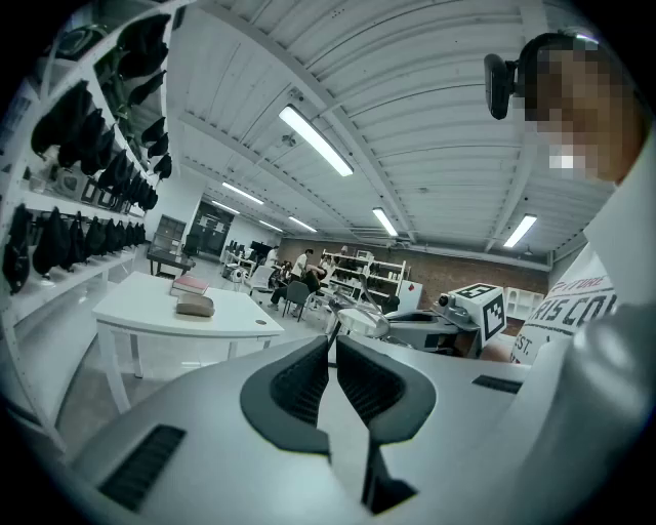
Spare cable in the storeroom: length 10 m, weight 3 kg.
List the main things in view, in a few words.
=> Tables, shelves, ceiling lights, chairs, people, gripper jaws
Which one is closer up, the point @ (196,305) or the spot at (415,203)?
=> the point @ (196,305)
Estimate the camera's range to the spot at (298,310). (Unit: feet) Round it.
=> approx. 11 ft
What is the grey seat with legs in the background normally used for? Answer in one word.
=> Sitting
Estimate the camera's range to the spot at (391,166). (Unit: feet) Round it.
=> approx. 7 ft
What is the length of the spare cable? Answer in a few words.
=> 10 m
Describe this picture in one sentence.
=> A fisheye view from a gripper shows a large workshop-like room with white tables, shelves of dark items on the left, people in the background and a person in a printed white shirt close by on the right.
